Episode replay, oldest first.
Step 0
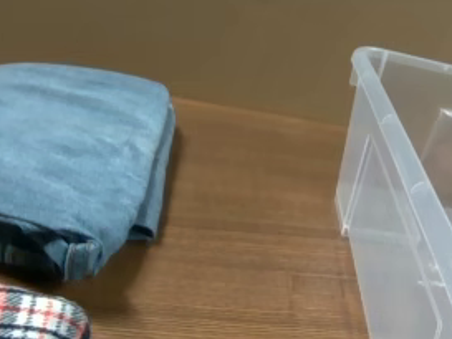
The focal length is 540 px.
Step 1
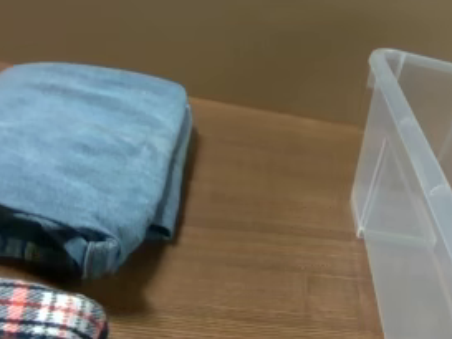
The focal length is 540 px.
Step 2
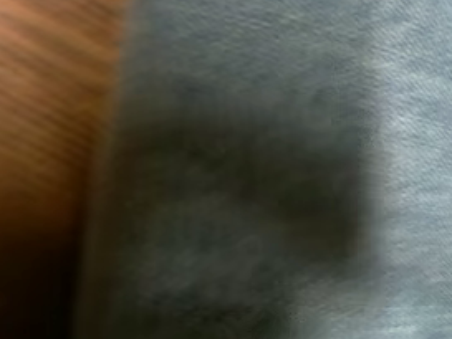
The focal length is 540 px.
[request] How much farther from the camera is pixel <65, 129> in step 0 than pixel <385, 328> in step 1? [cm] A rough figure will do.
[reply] 8 centimetres
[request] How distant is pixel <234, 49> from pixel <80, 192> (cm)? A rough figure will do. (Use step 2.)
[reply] around 4 centimetres
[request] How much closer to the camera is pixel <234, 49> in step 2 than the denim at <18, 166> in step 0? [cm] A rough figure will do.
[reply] 26 centimetres
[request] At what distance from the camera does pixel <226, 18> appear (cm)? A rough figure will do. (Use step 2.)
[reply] around 11 centimetres
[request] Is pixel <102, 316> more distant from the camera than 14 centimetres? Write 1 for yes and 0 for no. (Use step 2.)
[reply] 0
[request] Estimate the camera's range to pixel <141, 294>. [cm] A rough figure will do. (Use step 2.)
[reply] around 11 centimetres
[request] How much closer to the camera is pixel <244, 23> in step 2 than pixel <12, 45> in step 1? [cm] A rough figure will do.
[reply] 50 centimetres
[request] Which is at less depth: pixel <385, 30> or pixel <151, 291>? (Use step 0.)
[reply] pixel <151, 291>
